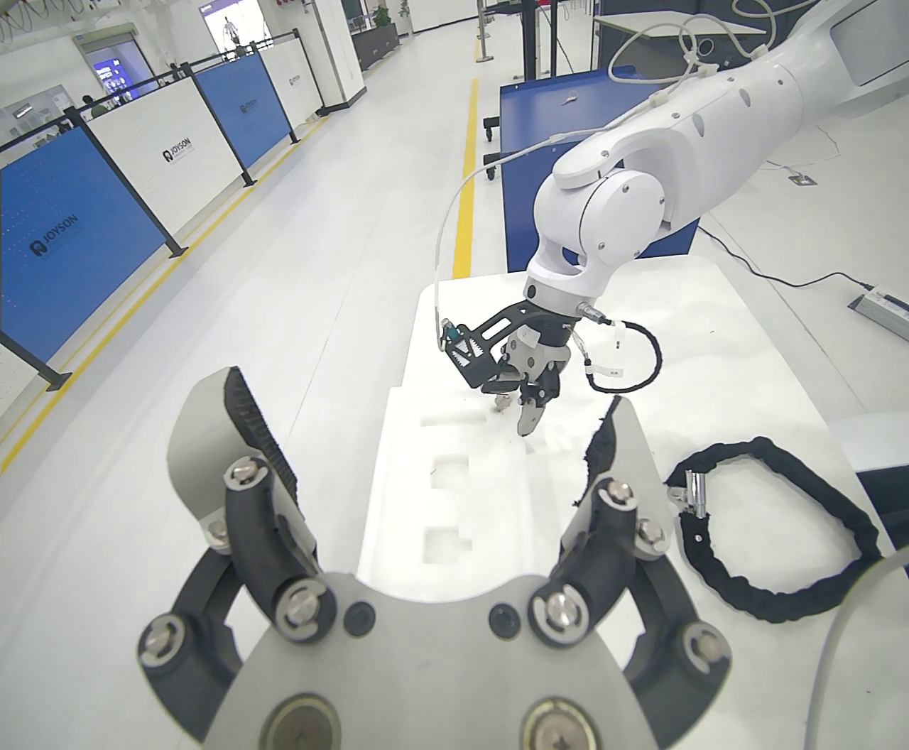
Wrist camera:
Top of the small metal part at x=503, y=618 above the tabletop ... 15 in
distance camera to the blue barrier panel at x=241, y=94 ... 137 in
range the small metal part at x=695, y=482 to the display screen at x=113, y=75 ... 257 in
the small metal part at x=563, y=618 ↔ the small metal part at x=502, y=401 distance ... 17 in
